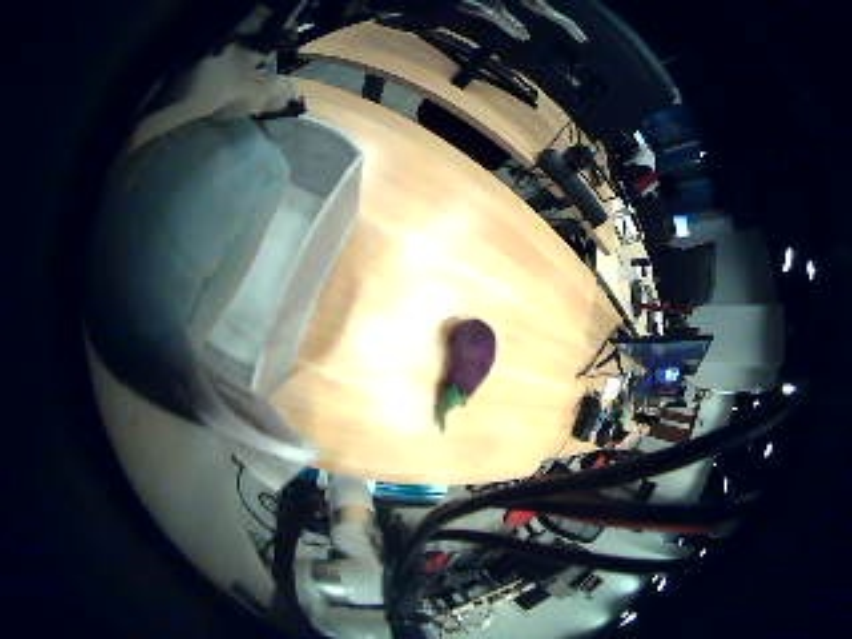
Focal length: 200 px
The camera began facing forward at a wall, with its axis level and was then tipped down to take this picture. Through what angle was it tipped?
Approx. 71 deg
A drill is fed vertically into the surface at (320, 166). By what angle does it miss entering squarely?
Approx. 85 deg
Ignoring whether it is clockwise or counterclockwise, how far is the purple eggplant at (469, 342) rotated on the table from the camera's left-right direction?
Approx. 84 deg
